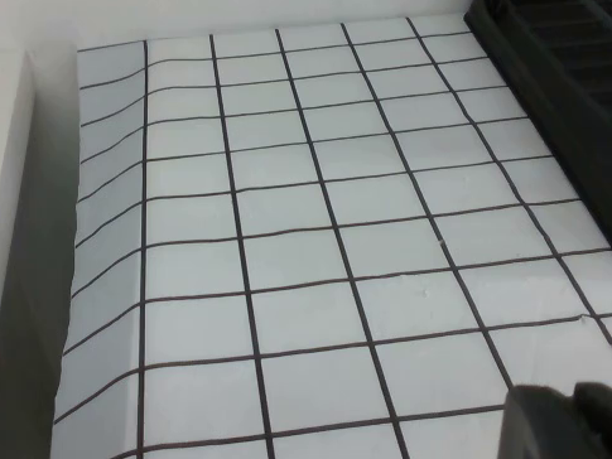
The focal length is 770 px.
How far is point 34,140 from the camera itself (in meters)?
0.562

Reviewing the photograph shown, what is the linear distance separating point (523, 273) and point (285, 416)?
0.435 ft

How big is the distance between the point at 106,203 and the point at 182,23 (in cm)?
18.8

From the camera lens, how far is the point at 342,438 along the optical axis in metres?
0.284

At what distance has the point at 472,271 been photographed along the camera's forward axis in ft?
1.156

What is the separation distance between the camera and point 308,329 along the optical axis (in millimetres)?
324

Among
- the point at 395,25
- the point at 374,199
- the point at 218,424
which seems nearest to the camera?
the point at 218,424

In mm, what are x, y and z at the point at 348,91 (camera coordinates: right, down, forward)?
(26, -85, 478)

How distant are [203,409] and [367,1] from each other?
0.347 metres

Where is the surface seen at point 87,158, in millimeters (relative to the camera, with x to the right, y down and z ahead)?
(-123, -40, 428)

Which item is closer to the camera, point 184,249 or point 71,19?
point 184,249

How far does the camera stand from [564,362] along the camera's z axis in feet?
1.028

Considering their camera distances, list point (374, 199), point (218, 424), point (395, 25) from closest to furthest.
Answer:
point (218, 424) → point (374, 199) → point (395, 25)

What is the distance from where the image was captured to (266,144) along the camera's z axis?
0.432 metres

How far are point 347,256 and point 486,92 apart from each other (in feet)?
0.570

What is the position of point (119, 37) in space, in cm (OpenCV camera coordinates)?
(-12.9, -13.3, 52.9)

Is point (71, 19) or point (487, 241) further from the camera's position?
point (71, 19)

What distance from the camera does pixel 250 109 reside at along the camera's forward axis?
462mm

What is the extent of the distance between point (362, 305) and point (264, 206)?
0.083m

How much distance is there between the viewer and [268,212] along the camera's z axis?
38.5 centimetres

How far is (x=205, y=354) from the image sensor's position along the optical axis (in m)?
0.313

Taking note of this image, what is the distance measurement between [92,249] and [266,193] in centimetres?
9.2
